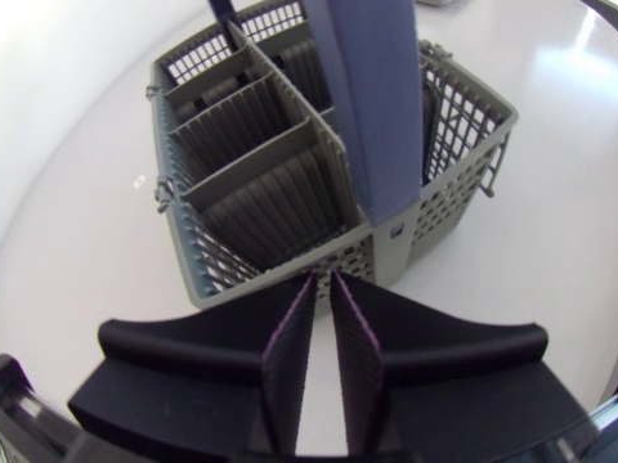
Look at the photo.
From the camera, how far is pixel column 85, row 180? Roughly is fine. 35 cm
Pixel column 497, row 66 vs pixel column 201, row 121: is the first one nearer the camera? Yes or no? no
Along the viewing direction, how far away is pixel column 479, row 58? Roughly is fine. 26 cm
